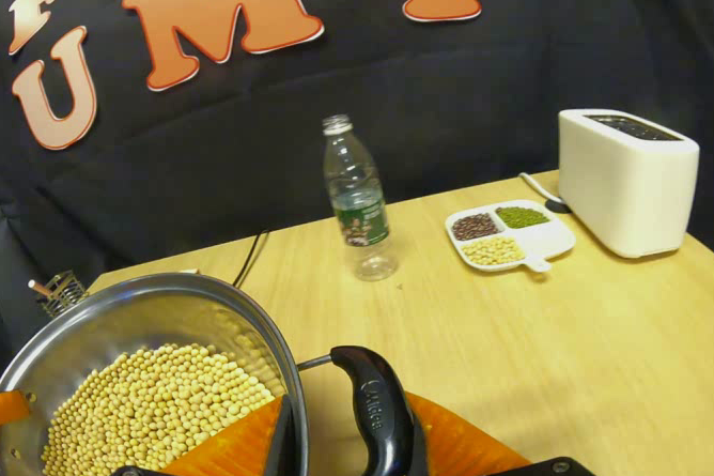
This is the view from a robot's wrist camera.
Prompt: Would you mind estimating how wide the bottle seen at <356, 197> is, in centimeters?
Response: 5.9 centimeters

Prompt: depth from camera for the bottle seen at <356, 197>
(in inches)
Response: 14.6 inches

